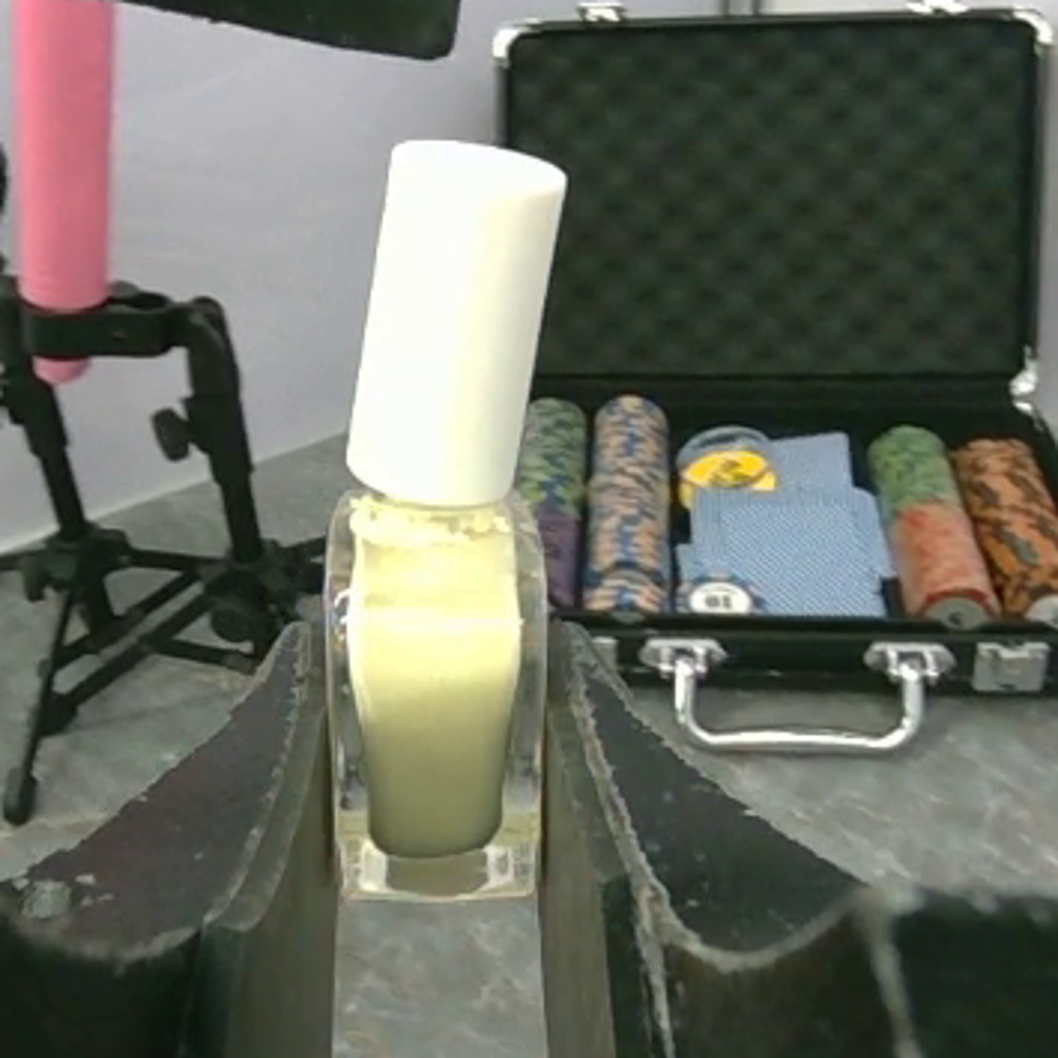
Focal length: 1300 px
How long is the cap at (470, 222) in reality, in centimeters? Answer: 3.2cm
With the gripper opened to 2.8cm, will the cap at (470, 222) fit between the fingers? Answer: yes
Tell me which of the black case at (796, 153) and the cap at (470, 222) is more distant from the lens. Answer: the black case
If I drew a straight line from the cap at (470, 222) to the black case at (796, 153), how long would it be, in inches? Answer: 25.8in
